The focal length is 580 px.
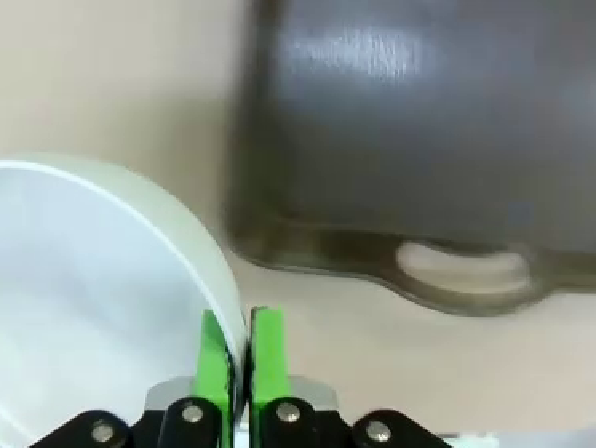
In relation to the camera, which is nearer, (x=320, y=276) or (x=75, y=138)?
(x=75, y=138)

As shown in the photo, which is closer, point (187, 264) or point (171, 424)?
point (171, 424)

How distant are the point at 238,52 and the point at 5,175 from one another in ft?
0.580

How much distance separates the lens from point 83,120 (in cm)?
30.3

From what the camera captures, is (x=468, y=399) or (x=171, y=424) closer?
(x=171, y=424)

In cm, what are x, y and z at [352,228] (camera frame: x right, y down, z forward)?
(3.1, 0.2, 32.9)

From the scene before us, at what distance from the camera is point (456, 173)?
1.053 feet

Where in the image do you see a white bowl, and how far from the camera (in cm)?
[59,288], 16.8 cm

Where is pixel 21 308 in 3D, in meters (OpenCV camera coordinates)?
(-0.087, 0.028, 0.168)

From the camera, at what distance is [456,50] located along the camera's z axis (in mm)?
298

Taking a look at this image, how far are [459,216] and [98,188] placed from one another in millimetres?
249

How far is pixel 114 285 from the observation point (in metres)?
0.168

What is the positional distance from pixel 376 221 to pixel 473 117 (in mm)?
80

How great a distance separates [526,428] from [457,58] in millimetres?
268

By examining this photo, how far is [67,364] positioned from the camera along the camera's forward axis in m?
0.177

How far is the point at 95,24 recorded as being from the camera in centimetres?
28.7

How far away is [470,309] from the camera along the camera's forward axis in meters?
0.313

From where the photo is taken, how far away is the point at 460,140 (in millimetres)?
315
